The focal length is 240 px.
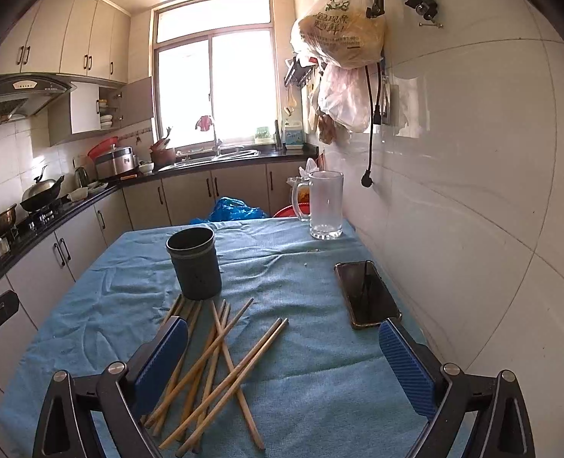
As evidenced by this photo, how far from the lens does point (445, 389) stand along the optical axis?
49 mm

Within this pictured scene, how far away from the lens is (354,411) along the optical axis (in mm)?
181

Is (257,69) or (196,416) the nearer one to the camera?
(196,416)

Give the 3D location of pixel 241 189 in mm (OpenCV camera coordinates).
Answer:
(-273, -267, 1539)

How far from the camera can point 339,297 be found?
0.362 meters

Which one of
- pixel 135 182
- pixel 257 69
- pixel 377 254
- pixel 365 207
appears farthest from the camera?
pixel 257 69

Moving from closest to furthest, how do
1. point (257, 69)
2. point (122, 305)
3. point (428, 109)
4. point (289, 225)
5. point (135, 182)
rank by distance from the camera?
point (122, 305) → point (428, 109) → point (289, 225) → point (135, 182) → point (257, 69)

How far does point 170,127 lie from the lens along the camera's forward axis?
1.672 metres

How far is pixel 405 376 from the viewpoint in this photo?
0.234ft

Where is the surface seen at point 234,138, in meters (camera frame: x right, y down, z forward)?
(-0.423, -0.829, 1.986)

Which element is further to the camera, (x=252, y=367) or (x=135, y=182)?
(x=135, y=182)

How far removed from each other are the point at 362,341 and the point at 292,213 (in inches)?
32.42

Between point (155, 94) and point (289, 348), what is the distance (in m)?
2.363

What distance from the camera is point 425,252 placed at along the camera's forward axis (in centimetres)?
45.7

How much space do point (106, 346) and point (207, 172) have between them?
4.470ft

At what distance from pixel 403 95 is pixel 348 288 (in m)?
0.479

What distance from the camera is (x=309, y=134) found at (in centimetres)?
166.2

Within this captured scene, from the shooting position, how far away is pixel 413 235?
0.504m

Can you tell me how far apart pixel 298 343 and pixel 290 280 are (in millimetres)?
141

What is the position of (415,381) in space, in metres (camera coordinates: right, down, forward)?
(0.051, 0.056, 0.063)

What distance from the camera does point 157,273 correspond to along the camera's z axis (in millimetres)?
440

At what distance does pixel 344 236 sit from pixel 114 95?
241.9cm

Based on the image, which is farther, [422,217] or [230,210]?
[230,210]
